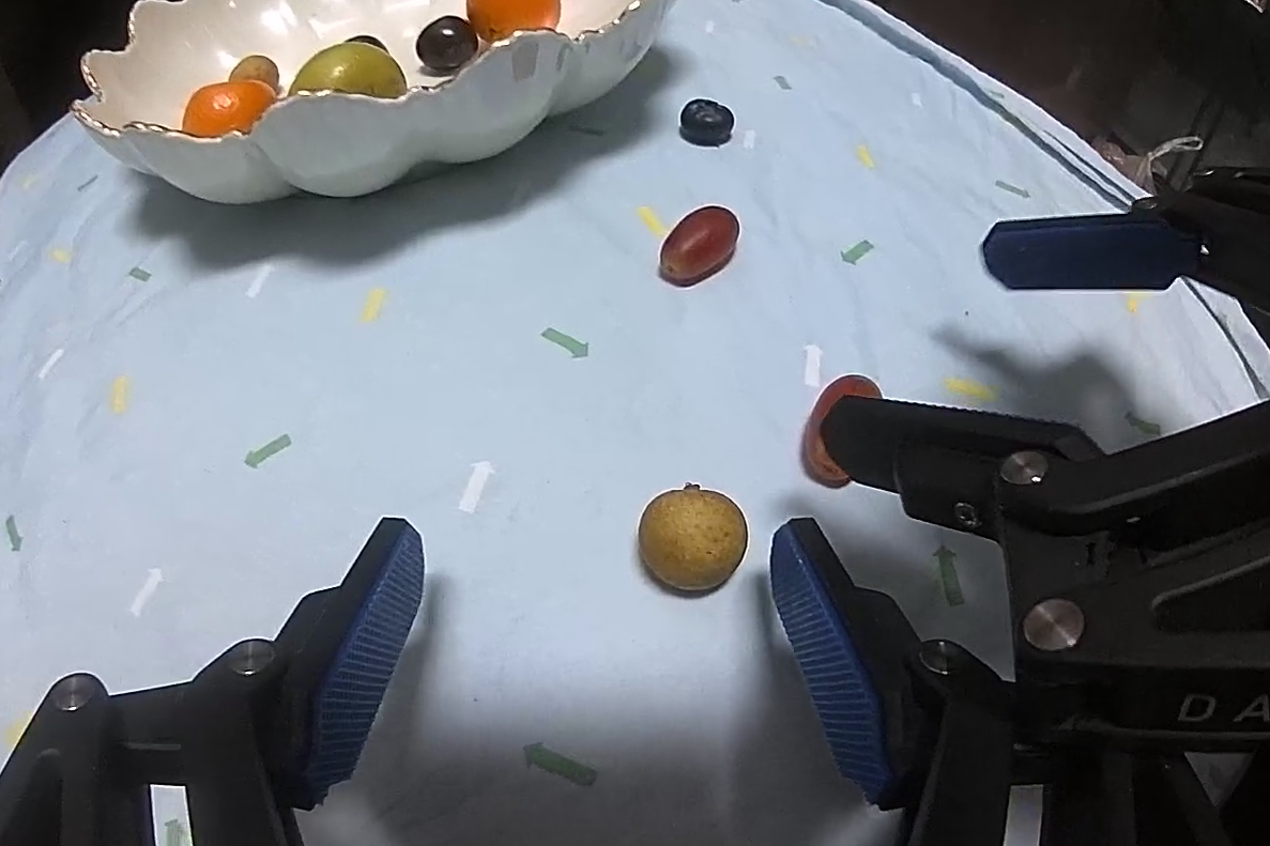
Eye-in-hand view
Q1. Which side of the small tan fruit at (691, 532), right or left as the camera sees it, would you poke so that it slides farther from the green fruit at (358, 68)?
A) left
B) right
A1. A

Q2. Approaching the small tan fruit at (691, 532) to sweep it apart from the green fruit at (358, 68): come at it from the left or right, in camera terms?
A) left
B) right
A2. A

Q3. Is the claim 'the small tan fruit at (691, 532) is nearer the camera than the green fruit at (358, 68)' false?
A) no
B) yes
A3. A

Q4. Ranked by vertical place in the image, with rank 1 nearest the top edge, which of the green fruit at (358, 68) or the small tan fruit at (691, 532) has the higher-numbered rank?
A) the small tan fruit
B) the green fruit
A4. A

Q5. Which of the small tan fruit at (691, 532) or the green fruit at (358, 68) could the wrist camera touch with a longer straight move?
A) the small tan fruit
B) the green fruit
A5. B

